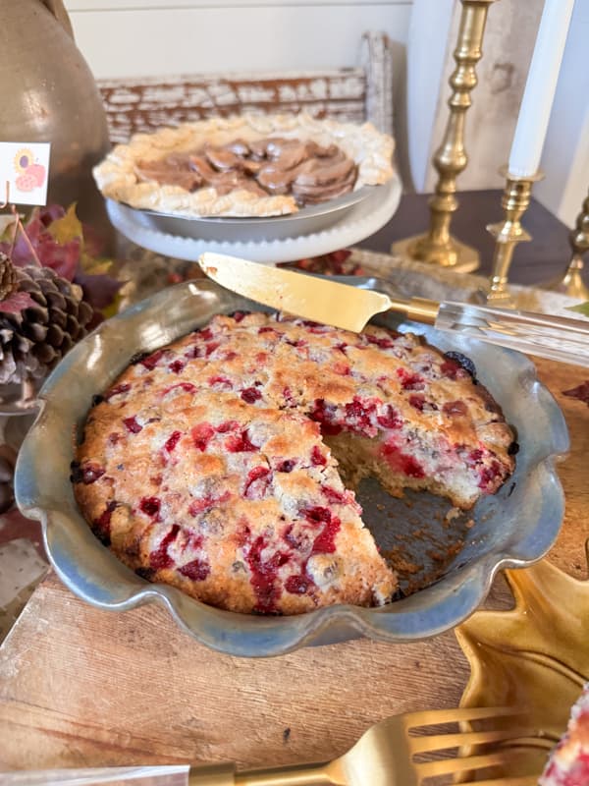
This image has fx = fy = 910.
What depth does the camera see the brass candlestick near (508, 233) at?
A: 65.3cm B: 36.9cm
A: 65.3cm
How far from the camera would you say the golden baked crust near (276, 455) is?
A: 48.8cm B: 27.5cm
A: 48.8cm
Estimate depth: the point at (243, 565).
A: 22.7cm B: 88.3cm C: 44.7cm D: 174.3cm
C: 44.7cm
